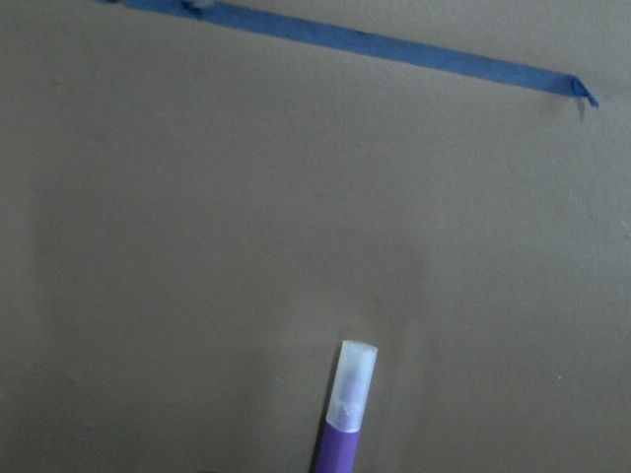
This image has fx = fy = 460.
**Question:** Camera distance of the spot at pixel (393,50)? Give it in millimeters.
**Answer:** 204 mm.

**Question:** Estimate the camera's range to the spot at pixel (306,420). Give it in millimeters.
**Answer:** 204 mm.

**Question:** Camera distance of the spot at pixel (553,308)? Give it in millimeters.
**Answer:** 215 mm.

**Question:** How far from the spot at pixel (553,308) is the spot at pixel (305,389)? Give it in millimeters.
**Answer:** 122 mm.

**Question:** Any idea how far the spot at pixel (306,420) is from the spot at pixel (108,360)? Give it in millimeters.
**Answer:** 90 mm.

